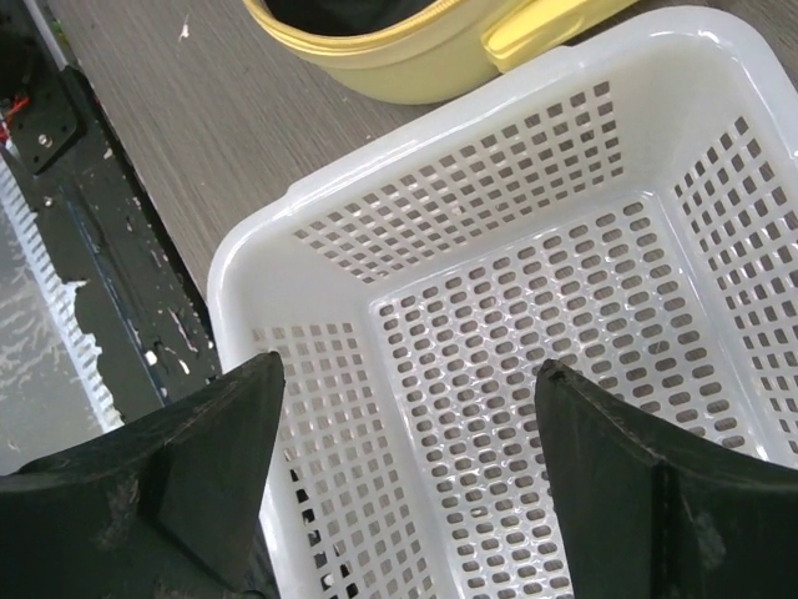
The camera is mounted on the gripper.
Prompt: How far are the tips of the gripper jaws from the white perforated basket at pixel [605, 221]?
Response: 20.7 centimeters

